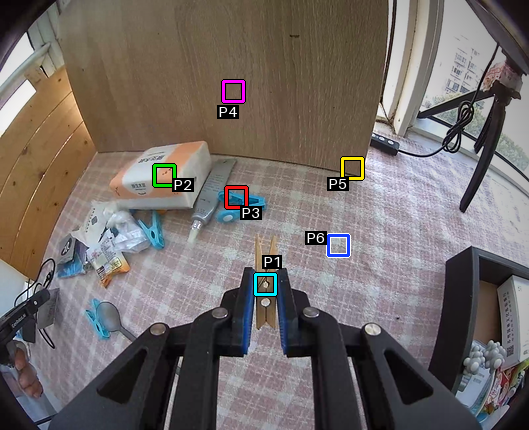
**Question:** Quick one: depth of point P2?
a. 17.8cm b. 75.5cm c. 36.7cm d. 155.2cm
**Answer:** a

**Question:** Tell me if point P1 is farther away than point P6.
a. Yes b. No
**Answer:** b

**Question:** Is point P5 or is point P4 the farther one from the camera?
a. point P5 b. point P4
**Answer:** a

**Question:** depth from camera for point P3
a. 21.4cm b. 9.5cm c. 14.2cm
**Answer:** a

